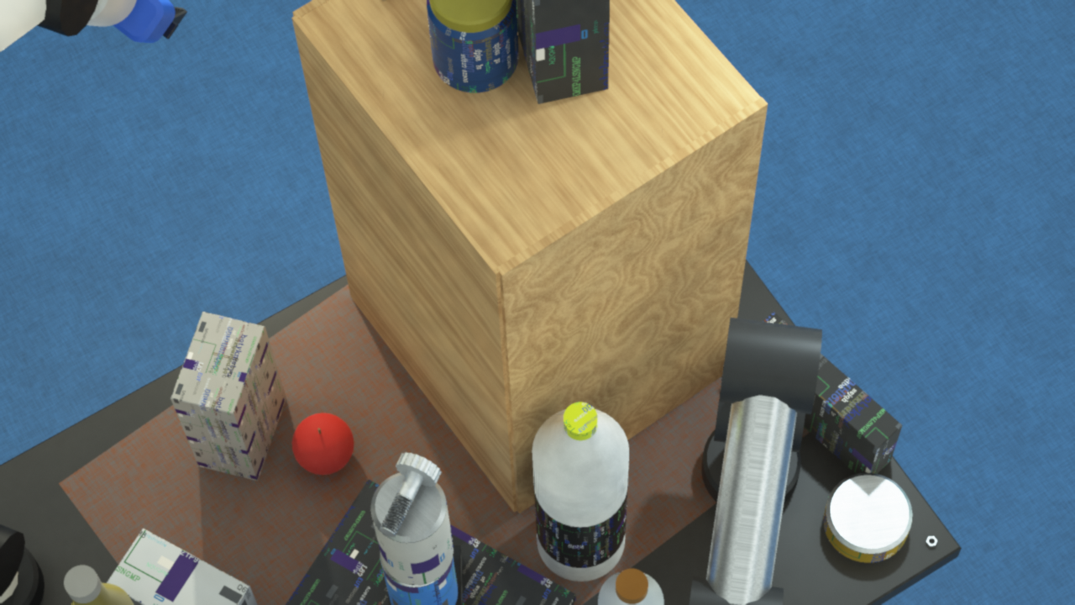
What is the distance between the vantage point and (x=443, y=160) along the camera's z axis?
6.004 feet

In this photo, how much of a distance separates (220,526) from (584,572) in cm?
37.1

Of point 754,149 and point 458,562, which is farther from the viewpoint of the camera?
point 458,562

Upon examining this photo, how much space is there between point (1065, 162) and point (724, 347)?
3.882 feet

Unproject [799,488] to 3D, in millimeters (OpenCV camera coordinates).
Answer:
(264, 187, 2271)

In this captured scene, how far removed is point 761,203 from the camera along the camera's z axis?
3242mm

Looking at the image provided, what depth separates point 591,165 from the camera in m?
1.825

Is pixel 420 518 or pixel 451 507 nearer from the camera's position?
pixel 420 518

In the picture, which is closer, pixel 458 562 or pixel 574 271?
pixel 574 271

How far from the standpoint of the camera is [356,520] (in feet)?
7.361

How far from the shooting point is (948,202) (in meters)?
3.237

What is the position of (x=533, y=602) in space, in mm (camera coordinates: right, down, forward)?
(-4, 293, 2203)

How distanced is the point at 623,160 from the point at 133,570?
683mm

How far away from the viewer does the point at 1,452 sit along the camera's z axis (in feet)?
10.153

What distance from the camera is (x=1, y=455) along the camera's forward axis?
10.148 feet

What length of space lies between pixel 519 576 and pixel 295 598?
221mm

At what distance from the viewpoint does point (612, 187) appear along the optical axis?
71.51 inches
